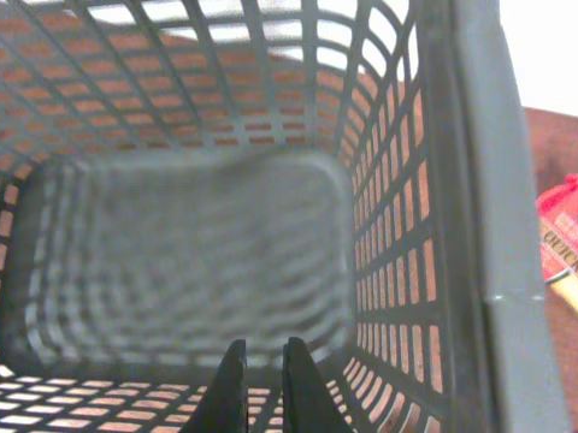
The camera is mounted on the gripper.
Looking at this photo, what's the depth of the point at (308, 289)?
A: 70.2 centimetres
B: 131.8 centimetres
C: 37.4 centimetres
D: 247.2 centimetres
C: 37.4 centimetres
Is it the case that the point at (169, 217) is closer to the camera than the point at (490, 49)?
A: No
B: Yes
A: No
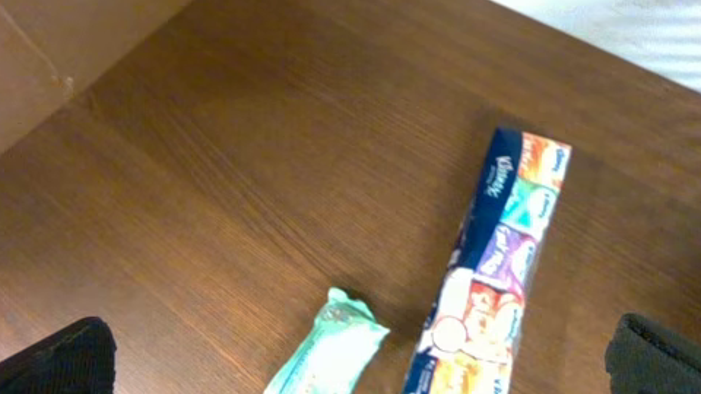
Looking at this photo, what's the depth of the point at (579, 285)?
A: 42.9 centimetres
B: 9.5 centimetres
C: 4.5 centimetres
D: 20.2 centimetres
A: 42.9 centimetres
Is it the case that the point at (377, 10) is closer to the camera than the point at (212, 216)?
A: Yes
B: No
B: No
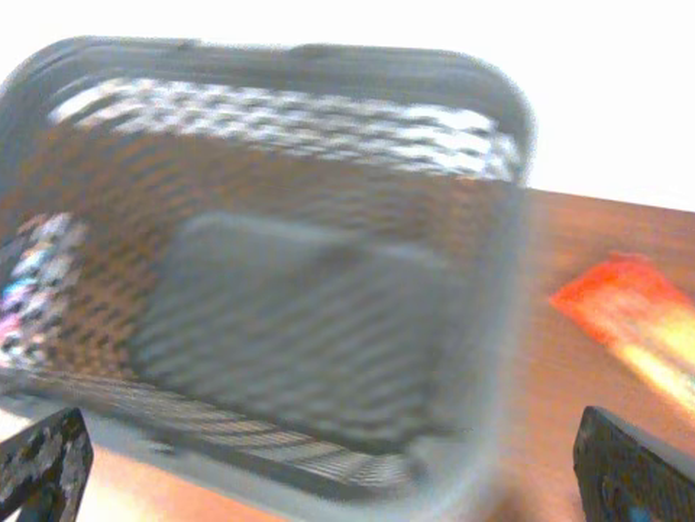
Looking at this photo, what's the depth of the point at (633, 354)?
A: 67.6 centimetres
B: 97.6 centimetres
C: 46.9 centimetres
D: 140.9 centimetres
C: 46.9 centimetres
Is it the case that the point at (91, 405) is closer to the camera than the point at (31, 329)?
A: No
B: Yes
B: Yes
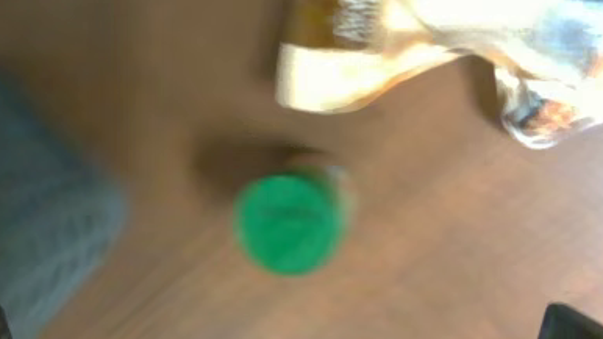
Looking at this photo, what's the depth of the point at (380, 160)?
A: 18.8 centimetres
B: 38.2 centimetres
B: 38.2 centimetres
Is it the case that the point at (188, 264) is closer to the camera than the point at (430, 157)?
A: No
B: Yes
A: No
